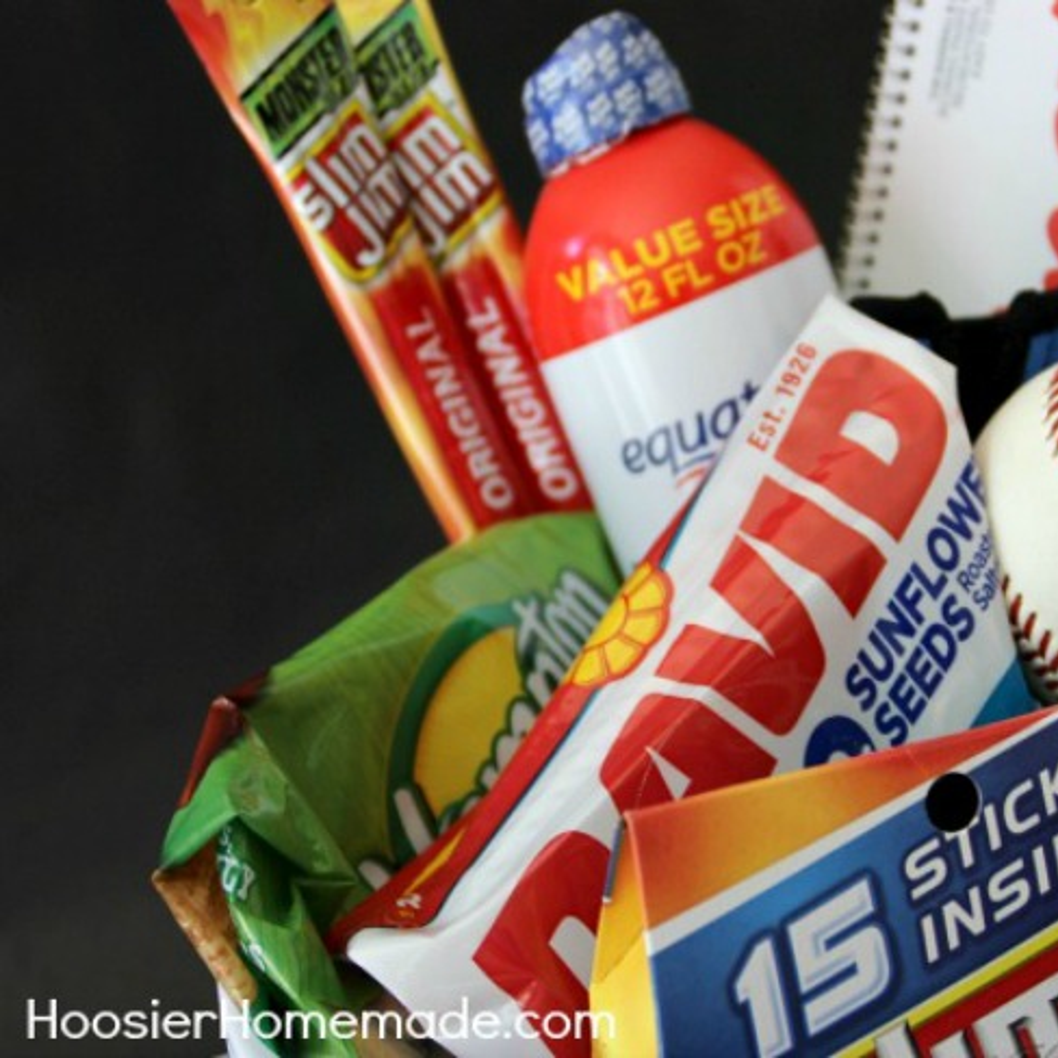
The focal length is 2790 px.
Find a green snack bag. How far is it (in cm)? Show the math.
Pixel: (371, 757)
Endpoints: (202, 957), (575, 514)
Span in pixels = sqrt((575 - 202)^2 + (957 - 514)^2) = 579 px
True span ≈ 12.0 cm
Distance = focal length * true span / span in pixels = 2790 * 12.0 / 579 = 57.8 cm
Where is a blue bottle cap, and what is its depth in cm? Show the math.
Pixel: (599, 89)
Endpoints: (527, 142), (662, 46)
Span in pixels = sqrt((662 - 527)^2 + (142 - 46)^2) = 166 px
True span ≈ 3.6 cm
Distance = focal length * true span / span in pixels = 2790 * 3.6 / 166 = 60.5 cm
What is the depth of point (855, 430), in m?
0.561
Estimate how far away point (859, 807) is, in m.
0.481
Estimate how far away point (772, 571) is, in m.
0.540
